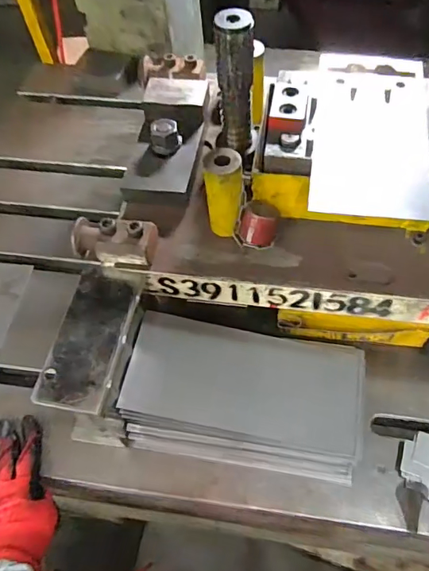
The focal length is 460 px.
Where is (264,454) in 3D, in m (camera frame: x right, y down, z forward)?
(0.061, 0.201, 0.526)

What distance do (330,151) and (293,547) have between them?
110.9cm

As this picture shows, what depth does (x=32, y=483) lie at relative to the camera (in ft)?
1.701

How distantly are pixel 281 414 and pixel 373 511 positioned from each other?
146 mm

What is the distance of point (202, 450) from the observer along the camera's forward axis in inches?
21.03

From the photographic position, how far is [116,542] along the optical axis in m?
1.323

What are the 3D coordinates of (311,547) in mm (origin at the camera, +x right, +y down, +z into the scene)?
(265, 712, 1177)

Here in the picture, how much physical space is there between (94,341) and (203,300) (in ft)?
0.448

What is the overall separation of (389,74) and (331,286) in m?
0.280

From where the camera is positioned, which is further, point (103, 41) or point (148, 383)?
point (103, 41)

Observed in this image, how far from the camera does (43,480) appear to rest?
0.532m

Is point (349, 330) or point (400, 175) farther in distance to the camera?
point (349, 330)

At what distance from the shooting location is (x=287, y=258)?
522 millimetres

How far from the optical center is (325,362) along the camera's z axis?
54.0 cm

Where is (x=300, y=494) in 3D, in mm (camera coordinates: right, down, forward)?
(100, 241, 504)

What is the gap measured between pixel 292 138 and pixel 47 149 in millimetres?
501

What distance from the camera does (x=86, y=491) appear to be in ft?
1.852

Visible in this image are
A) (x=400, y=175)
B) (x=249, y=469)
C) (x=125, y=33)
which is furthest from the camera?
(x=125, y=33)

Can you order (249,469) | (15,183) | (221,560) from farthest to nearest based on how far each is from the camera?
1. (221,560)
2. (15,183)
3. (249,469)

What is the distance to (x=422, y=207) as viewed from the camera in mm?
449

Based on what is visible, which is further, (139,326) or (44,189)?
(44,189)

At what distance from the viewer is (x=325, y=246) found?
52.7 cm

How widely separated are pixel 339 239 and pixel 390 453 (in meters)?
0.255
